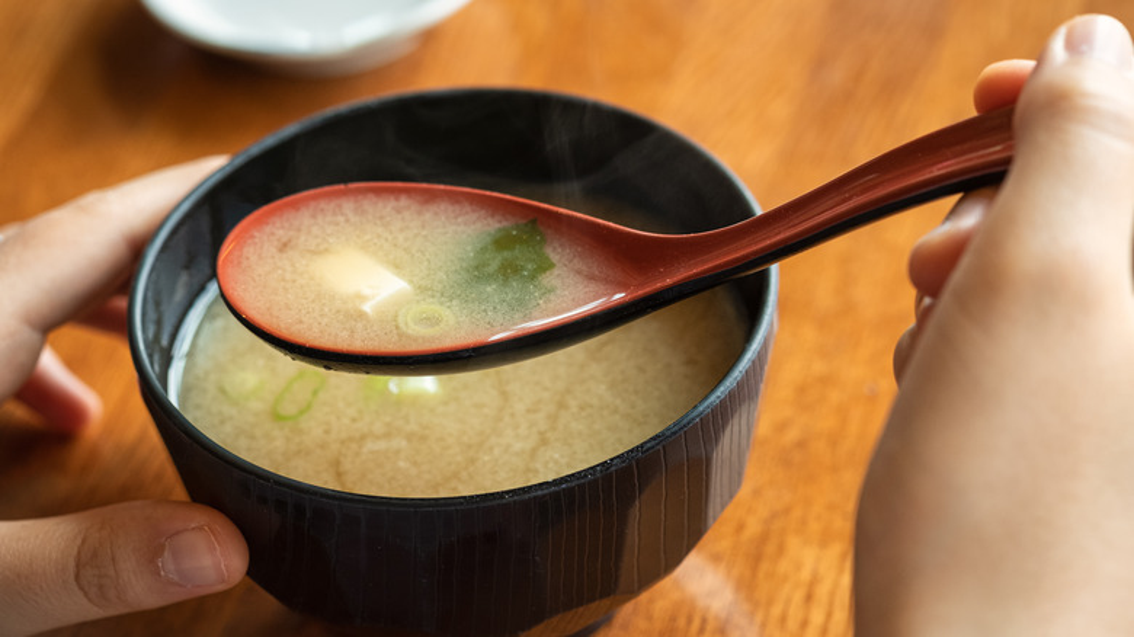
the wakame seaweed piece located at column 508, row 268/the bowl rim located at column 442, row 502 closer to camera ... The bowl rim.
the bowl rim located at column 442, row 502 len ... 11 cm.
